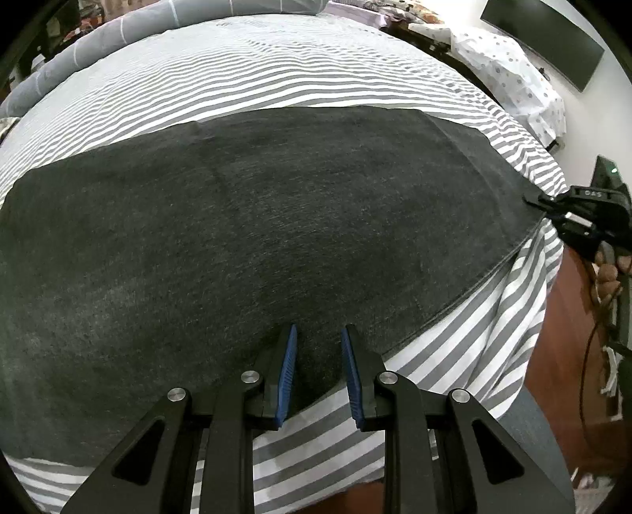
(1) Where in the image do you see the grey-and-white striped bedsheet, and how far from the camera (in centimetres)? (Use 'null' if it's out of view.)
Solution: (245, 71), 21 cm
(2) Determine whether pixel (276, 63) is positioned at a distance of less than 40 cm from the camera. (Y/N)
Solution: Y.
(3) Quick check: how far is the dark charcoal-grey cloth pants seen at (253, 222) from pixel (501, 180)? Round it. (Use 'null' if it's out of view.)
Solution: 26 cm.
